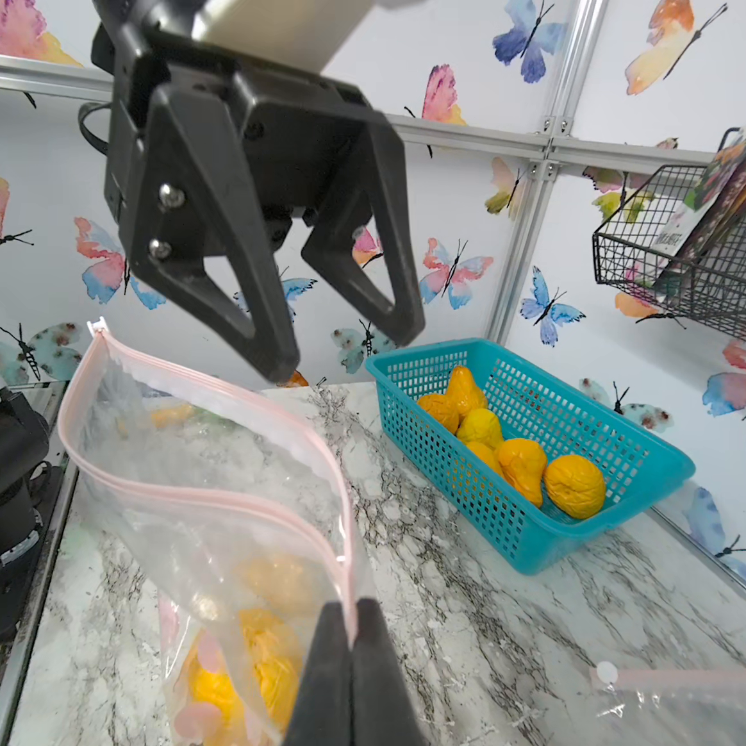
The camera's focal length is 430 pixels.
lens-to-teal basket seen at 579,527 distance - 38 cm
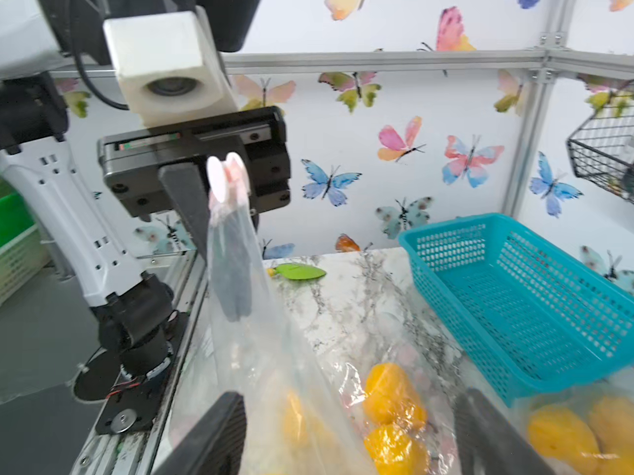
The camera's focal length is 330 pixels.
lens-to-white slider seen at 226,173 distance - 15 cm
